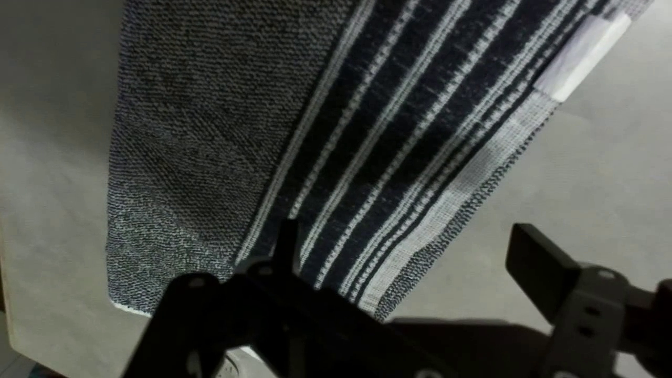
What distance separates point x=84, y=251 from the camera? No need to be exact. 38 centimeters.
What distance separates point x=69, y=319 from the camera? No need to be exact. 46 centimeters.
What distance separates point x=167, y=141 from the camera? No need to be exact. 26 centimeters.
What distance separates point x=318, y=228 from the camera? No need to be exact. 27 centimeters.
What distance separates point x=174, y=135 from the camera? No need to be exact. 25 centimeters.
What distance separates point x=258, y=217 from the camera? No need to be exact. 28 centimeters.
